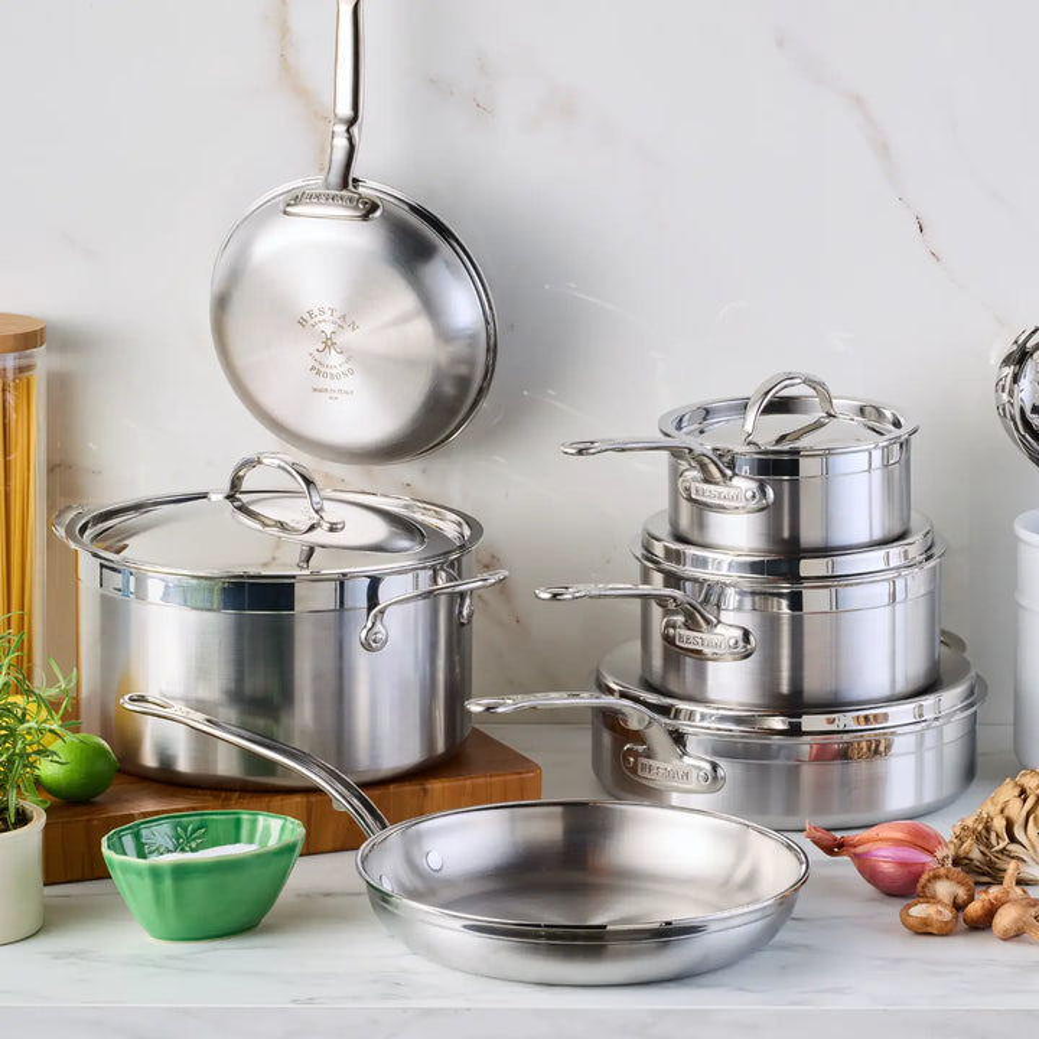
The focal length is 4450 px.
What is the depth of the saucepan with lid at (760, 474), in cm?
287.9
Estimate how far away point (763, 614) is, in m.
2.877
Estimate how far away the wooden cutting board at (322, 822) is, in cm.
285.5
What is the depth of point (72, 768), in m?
2.805
